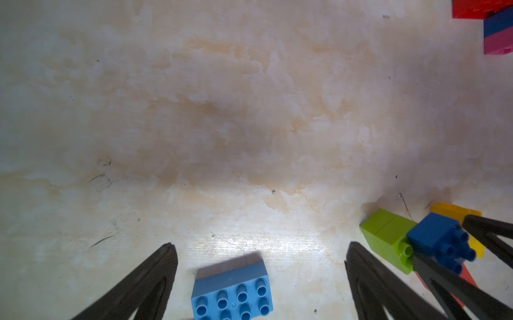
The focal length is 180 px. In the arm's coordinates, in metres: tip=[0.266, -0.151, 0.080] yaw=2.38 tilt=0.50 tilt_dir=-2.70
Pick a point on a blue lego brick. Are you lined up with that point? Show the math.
Blue lego brick: pixel (230, 296)
Where the gripper would land: (243, 211)
Gap right in the image: about -0.012 m
Gap up in the image: about -0.060 m
Image right, in the arm's axes = (cos(yaw), sin(yaw)) = (cos(2.38), sin(2.38)) = (-0.724, 0.690)
Image up, in the arm's axes = (-sin(yaw), cos(yaw)) = (-0.690, -0.724)
Move = gap right * image right + gap up * image up = -0.012 * (-0.724, 0.690) + (-0.060) * (-0.690, -0.724) = (0.050, 0.035) m
Goal = tip + move = (0.266, -0.151) + (0.050, 0.035) = (0.316, -0.116) m
Length of the move = sqrt(0.050^2 + 0.035^2) = 0.061 m
Lined up (within 0.02 m)? 0.061 >= 0.02, so no
